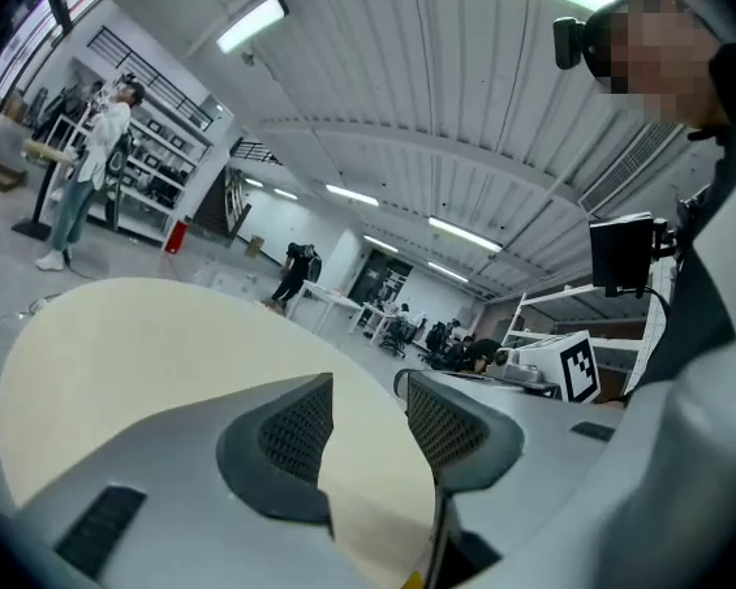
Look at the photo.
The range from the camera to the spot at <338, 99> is 1.78 m.
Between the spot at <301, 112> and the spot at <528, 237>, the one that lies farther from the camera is the spot at <528, 237>.
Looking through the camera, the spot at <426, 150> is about 1.83 m away.
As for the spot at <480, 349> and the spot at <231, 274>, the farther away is the spot at <231, 274>.
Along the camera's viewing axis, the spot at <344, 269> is 4.80 m out.
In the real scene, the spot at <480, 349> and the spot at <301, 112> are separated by 3.70 m, point to point.
